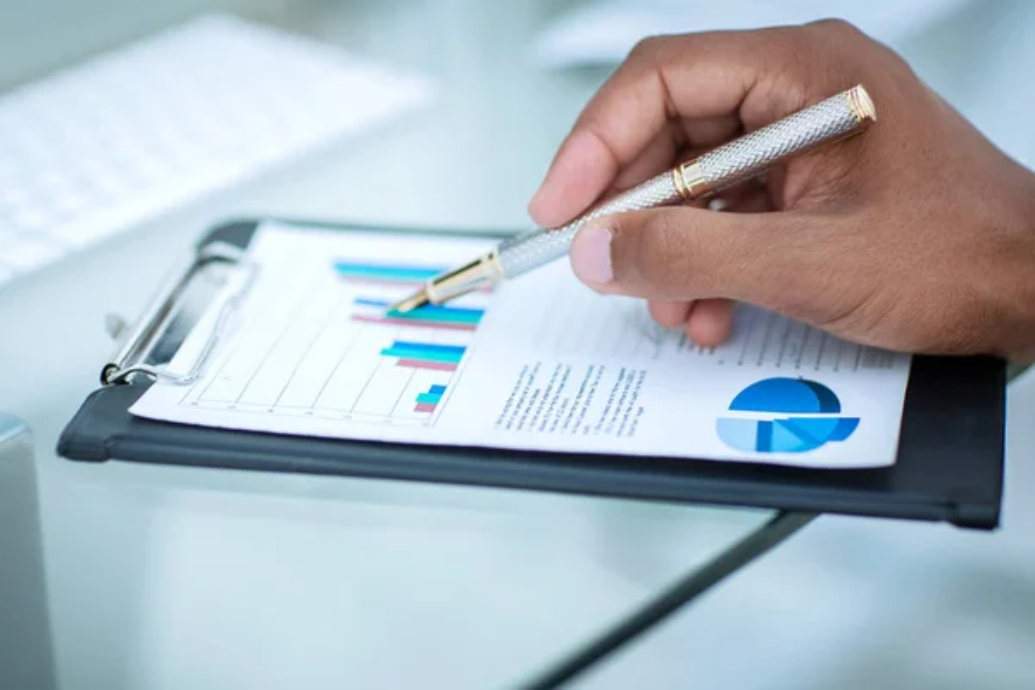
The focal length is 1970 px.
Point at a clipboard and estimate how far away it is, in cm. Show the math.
Position in the image: (906, 489)
Opposite edges: (99, 392), (1003, 475)
Apparent span = √((1003 − 99)² + (475 − 392)²) = 908 px
Real span ≈ 26.7 cm
Depth = focal length × real span ÷ apparent span = 1970 × 26.7 ÷ 908 = 57.9 cm
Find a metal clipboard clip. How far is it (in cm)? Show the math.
Position in the image: (173, 318)
Opposite edges: (111, 385), (244, 250)
Apparent span = √((244 − 111)² + (385 − 250)²) = 190 px
Real span ≈ 6.3 cm
Depth = focal length × real span ÷ apparent span = 1970 × 6.3 ÷ 190 = 65.3 cm
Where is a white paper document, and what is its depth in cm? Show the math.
Position in the image: (518, 363)
Opposite edges: (194, 335), (897, 404)
Apparent span = √((897 − 194)² + (404 − 335)²) = 706 px
Real span ≈ 22.3 cm
Depth = focal length × real span ÷ apparent span = 1970 × 22.3 ÷ 706 = 62.2 cm
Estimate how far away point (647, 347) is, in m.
0.642
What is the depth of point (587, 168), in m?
0.676
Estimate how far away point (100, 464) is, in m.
0.596
